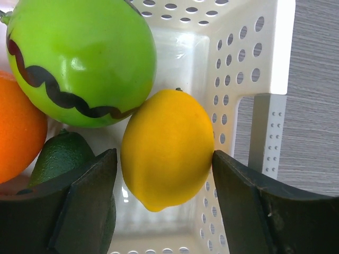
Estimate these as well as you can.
What's the distance to the dark green fruit seen at <58, 156> from the camera position?
[A] 0.08 meters
[B] 0.20 meters
[C] 0.13 meters
[D] 0.31 meters
[C] 0.13 meters
Distance of the basket wall seen at <249, 63> from the lens?
[A] 0.02 meters
[B] 0.06 meters
[C] 0.03 meters
[D] 0.13 meters
[D] 0.13 meters
Note to self: check how much farther the spot at <317, 90> is from the camera than the spot at <154, 129>.
[A] 0.06 meters
[B] 0.09 meters
[B] 0.09 meters
Is it the case that the spot at <119, 243> lies farther from the camera than the spot at <250, 8>?
[A] Yes
[B] No
[A] Yes
the depth at the spot at <245, 34>?
[A] 0.21 meters
[B] 0.13 meters
[B] 0.13 meters
From the camera, how far is the spot at <278, 69>?
[A] 0.19 meters
[B] 0.11 meters
[C] 0.33 meters
[B] 0.11 meters
